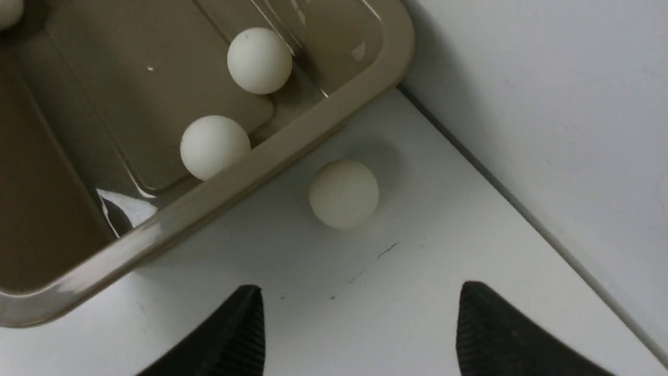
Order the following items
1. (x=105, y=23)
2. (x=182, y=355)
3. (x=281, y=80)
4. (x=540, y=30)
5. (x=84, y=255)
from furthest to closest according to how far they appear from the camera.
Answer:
(x=105, y=23), (x=281, y=80), (x=84, y=255), (x=540, y=30), (x=182, y=355)

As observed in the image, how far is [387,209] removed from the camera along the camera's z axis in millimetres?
296

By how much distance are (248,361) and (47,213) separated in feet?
0.686

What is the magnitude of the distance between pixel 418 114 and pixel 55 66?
25.7 centimetres

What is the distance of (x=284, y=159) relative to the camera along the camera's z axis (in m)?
0.207

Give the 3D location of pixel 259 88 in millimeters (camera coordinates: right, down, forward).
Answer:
(-53, -67, 296)

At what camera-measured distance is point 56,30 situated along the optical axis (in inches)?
13.65

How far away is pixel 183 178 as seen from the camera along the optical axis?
0.304 meters

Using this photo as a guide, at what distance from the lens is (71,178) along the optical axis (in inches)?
11.94

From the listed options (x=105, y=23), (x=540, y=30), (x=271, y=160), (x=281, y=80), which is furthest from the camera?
(x=105, y=23)

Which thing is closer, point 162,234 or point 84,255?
point 162,234

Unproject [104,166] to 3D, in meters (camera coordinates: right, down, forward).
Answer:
(-0.156, -0.019, 0.311)

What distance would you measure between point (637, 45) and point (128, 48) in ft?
1.033

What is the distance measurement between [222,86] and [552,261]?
23.8 centimetres

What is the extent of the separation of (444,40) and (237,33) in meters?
0.163

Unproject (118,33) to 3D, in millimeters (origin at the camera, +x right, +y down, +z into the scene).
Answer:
(-163, -118, 343)

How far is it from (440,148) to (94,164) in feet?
0.742

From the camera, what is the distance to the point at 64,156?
12.27 inches

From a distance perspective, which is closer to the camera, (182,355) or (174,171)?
(182,355)

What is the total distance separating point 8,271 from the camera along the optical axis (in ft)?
0.662

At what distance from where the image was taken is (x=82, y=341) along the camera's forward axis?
280 mm

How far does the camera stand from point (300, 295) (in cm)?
28.1

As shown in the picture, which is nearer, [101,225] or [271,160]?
[271,160]
